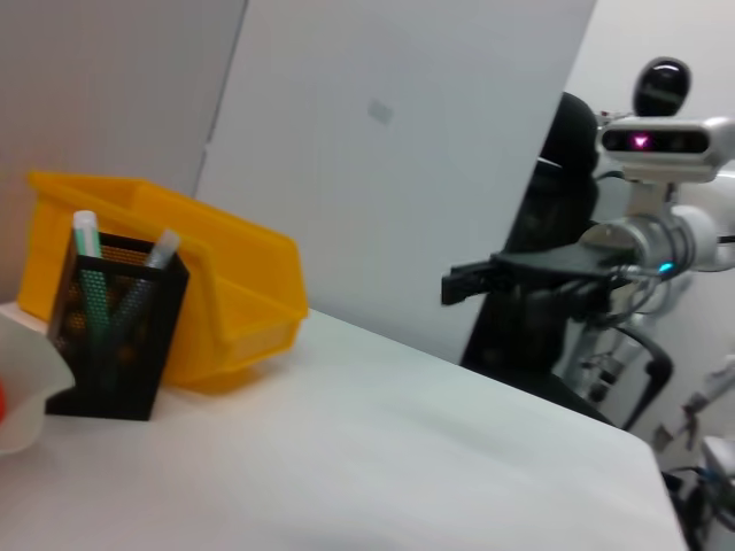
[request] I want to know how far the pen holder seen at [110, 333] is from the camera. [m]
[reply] The camera is 0.453 meters from the pen holder seen at [110, 333].
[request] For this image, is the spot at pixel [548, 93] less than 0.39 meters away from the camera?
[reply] Nope
